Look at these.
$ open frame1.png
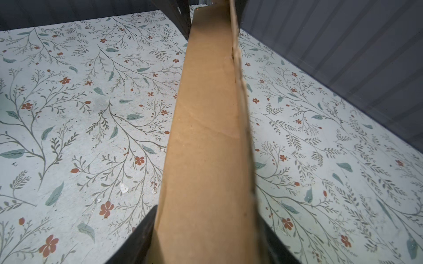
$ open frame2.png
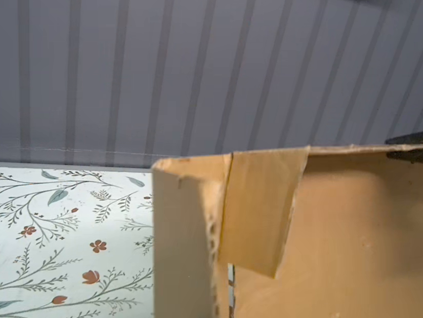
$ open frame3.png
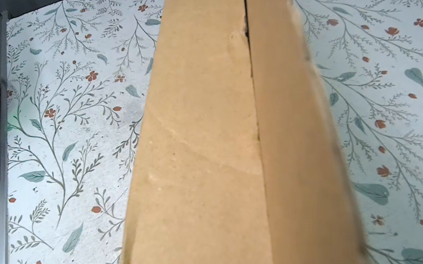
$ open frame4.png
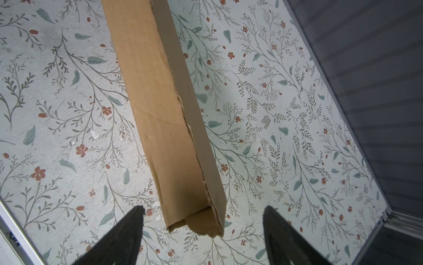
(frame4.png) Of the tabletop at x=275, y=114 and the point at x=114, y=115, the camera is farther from the tabletop at x=275, y=114.
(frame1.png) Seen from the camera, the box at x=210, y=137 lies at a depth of 4 inches.
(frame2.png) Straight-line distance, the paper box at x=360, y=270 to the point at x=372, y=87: 18 inches.
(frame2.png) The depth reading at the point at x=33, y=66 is 17 inches.
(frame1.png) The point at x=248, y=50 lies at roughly 20 inches from the camera.
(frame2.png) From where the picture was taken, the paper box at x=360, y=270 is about 9 inches away.
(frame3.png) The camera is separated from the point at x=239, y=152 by 4 inches.
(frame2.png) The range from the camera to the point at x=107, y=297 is 12 inches.
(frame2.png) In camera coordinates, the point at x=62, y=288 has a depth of 12 inches.
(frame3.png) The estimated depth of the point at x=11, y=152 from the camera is 13 inches.
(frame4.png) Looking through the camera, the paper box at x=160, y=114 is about 5 inches away.
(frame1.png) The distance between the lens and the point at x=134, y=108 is 12 inches.
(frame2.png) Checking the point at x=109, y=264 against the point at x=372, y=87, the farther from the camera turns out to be the point at x=372, y=87.
